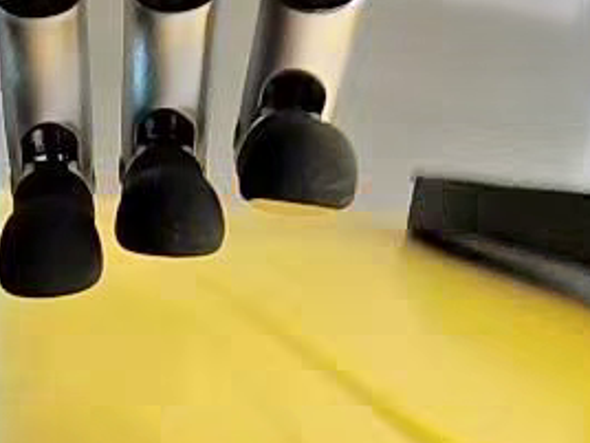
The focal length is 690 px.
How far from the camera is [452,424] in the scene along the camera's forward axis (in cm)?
18.3

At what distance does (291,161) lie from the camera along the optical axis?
0.402 feet

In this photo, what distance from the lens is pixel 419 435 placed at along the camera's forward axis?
173 mm

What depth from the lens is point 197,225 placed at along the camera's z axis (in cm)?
12.8

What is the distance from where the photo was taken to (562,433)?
192 mm

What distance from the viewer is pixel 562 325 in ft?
0.999
